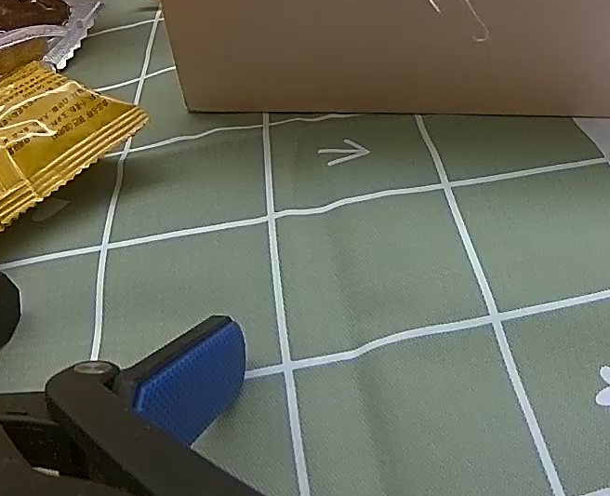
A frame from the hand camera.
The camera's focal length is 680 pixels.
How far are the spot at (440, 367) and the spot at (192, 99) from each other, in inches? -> Somewhere around 5.4 inches.
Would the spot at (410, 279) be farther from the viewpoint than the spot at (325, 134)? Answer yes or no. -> No.
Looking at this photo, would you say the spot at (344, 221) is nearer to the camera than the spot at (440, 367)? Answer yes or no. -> No.
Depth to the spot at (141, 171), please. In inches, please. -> I'd estimate 8.8 inches.
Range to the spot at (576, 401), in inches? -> Maybe 5.6 inches.
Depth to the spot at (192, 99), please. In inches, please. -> The depth is 9.4 inches.
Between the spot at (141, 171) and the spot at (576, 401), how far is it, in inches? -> Approximately 5.9 inches.
